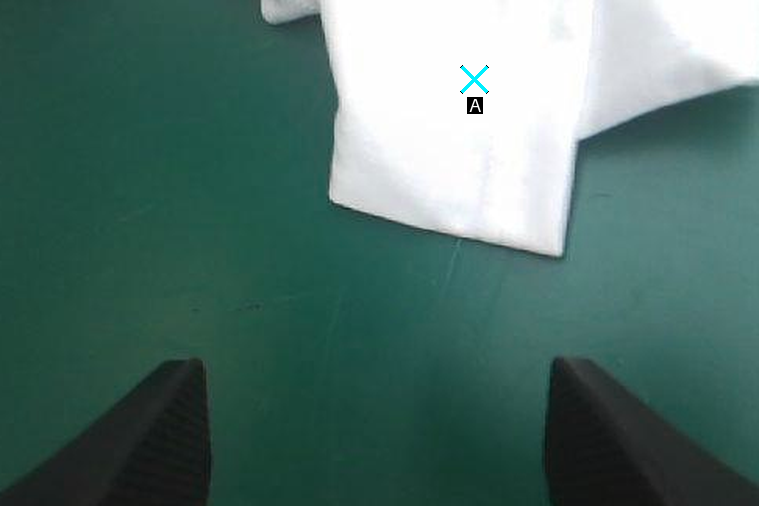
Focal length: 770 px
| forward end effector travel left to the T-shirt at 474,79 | 93 mm |
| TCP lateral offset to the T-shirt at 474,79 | 27 mm to the right |
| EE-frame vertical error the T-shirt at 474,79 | 36 mm up |
